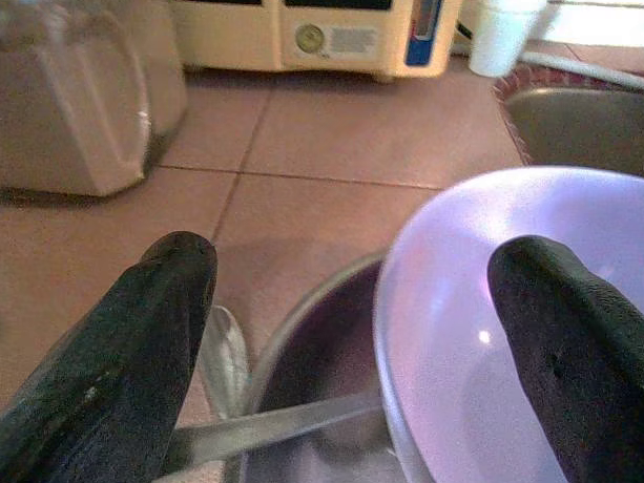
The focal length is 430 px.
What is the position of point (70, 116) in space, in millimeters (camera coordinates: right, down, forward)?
(-113, -56, 188)

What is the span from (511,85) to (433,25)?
0.394 feet

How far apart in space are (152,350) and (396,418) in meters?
0.053

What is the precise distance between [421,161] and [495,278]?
18.2 cm

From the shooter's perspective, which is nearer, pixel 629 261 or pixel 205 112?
pixel 629 261

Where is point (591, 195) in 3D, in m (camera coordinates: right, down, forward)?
(0.094, -0.016, 0.147)

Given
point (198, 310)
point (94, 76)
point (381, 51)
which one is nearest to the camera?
point (198, 310)

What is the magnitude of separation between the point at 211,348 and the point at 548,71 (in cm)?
38.2

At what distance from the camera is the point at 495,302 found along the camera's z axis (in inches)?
3.95

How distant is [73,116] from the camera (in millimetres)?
189

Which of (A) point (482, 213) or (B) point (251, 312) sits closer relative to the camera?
(A) point (482, 213)

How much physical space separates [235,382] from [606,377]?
130 millimetres

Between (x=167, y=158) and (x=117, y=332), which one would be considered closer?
(x=117, y=332)

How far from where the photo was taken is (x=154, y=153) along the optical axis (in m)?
0.241

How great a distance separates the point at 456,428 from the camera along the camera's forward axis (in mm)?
144

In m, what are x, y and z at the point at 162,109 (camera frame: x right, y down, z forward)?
(-0.091, -0.075, 0.240)

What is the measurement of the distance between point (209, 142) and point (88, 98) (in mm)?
91

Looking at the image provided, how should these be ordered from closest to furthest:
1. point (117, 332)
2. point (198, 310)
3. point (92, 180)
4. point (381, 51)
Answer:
point (117, 332) < point (198, 310) < point (92, 180) < point (381, 51)

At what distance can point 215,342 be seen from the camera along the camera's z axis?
175 mm

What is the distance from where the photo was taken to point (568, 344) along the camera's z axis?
0.229 ft

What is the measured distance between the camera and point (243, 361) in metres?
0.169

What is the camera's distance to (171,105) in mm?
251

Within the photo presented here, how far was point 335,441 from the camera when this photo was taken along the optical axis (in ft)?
0.472
